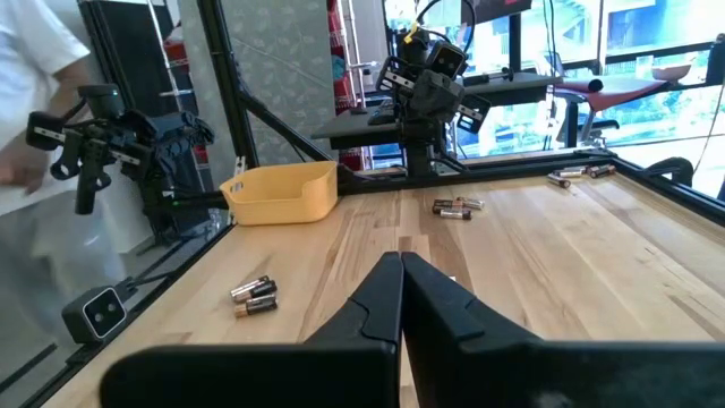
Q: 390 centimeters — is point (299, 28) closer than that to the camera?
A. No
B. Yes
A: B. Yes
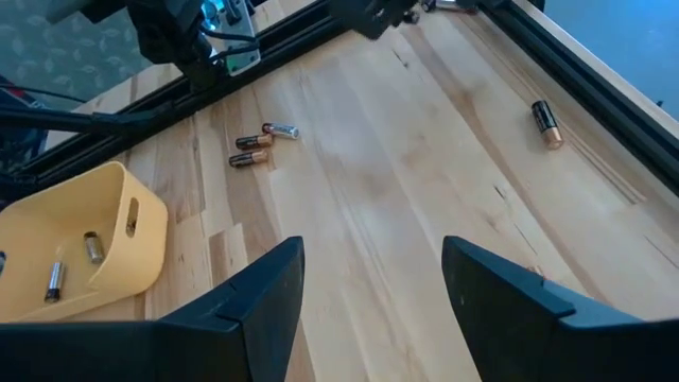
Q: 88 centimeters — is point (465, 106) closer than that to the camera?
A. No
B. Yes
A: B. Yes
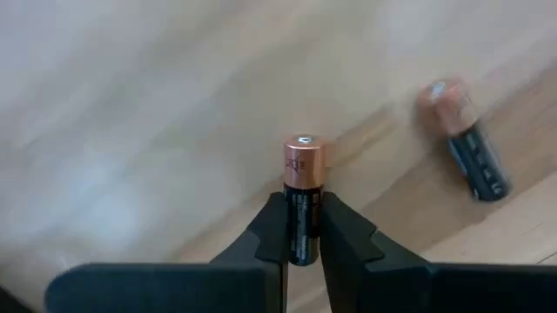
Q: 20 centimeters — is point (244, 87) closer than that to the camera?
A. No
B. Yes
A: B. Yes
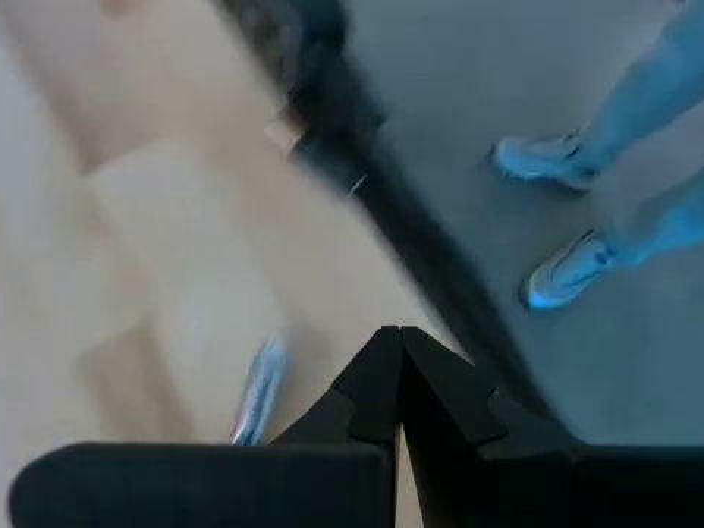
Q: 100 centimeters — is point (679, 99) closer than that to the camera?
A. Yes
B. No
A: A. Yes
